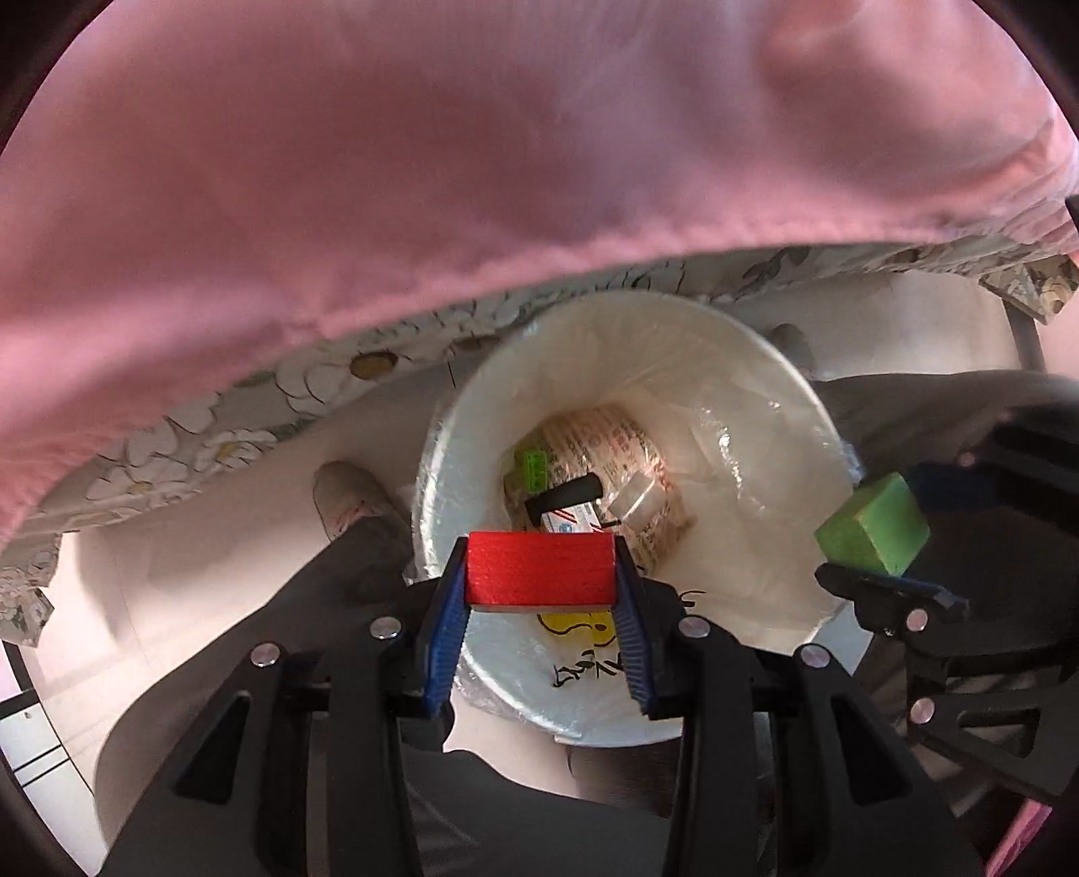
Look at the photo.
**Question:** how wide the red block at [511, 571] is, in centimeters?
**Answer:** 2.1 centimeters.

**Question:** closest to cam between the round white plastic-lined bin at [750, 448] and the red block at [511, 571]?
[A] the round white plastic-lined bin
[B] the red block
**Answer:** [B]

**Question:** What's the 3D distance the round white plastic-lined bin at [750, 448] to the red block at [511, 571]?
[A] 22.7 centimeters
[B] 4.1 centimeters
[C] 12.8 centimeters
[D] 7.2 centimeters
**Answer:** [A]

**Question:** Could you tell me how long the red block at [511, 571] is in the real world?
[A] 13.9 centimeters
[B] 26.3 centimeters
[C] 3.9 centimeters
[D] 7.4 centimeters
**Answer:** [C]

